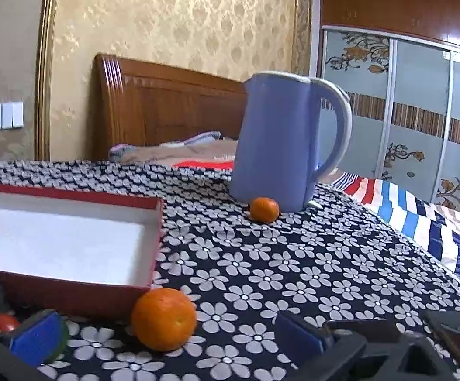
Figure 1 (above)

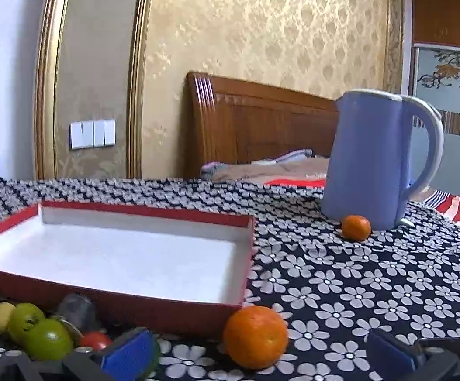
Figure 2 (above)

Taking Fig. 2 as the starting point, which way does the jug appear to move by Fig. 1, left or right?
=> left
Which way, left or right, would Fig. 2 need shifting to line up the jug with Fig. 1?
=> left
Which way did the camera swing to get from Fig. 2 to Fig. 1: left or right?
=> right
